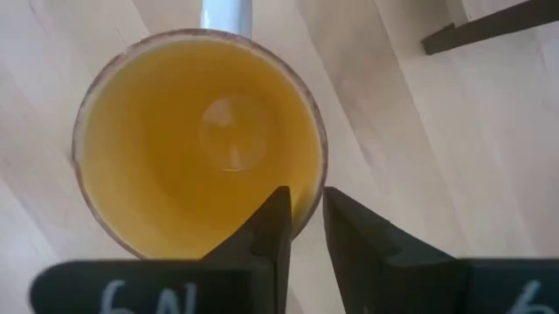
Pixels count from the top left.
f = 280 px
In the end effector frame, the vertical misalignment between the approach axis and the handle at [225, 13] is 6.9 centimetres up.
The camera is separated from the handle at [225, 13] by 10.5 centimetres.
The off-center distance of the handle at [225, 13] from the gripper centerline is 3.0 centimetres left.
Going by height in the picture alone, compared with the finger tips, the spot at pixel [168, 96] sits higher.
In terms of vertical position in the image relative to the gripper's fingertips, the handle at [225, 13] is further up.
